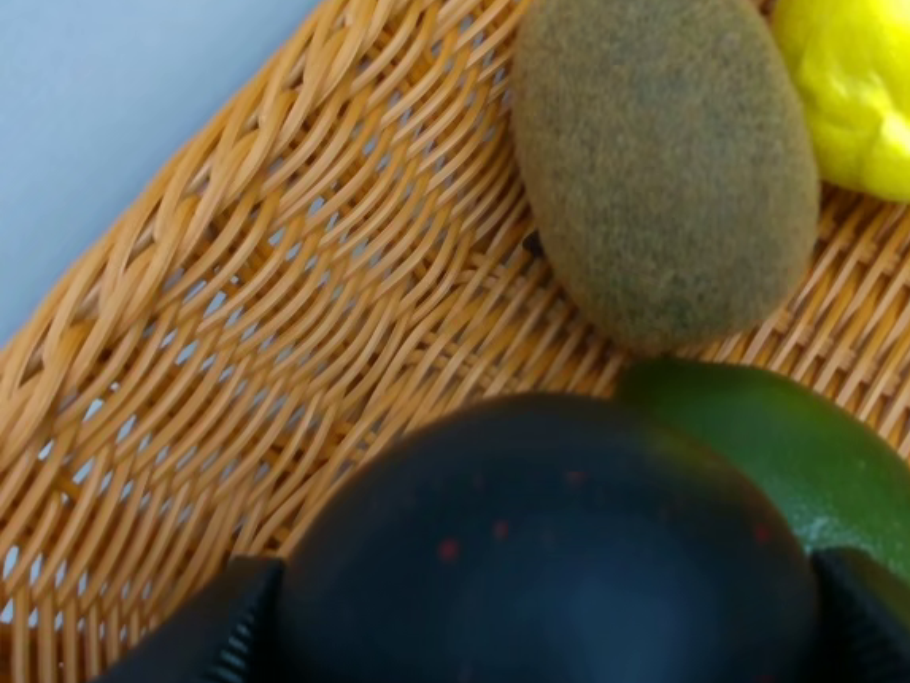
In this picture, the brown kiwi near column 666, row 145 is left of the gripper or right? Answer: I'd say right.
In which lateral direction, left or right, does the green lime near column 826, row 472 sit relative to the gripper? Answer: From what I can see, right.
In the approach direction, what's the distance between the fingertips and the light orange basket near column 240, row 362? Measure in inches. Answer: That'd be 2.5 in.
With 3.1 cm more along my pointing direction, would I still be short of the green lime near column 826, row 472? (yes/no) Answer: no
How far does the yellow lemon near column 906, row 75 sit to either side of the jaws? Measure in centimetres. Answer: Maybe 6.6 cm to the right.
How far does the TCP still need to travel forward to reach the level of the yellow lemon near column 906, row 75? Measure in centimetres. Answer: The yellow lemon near column 906, row 75: 7.5 cm.
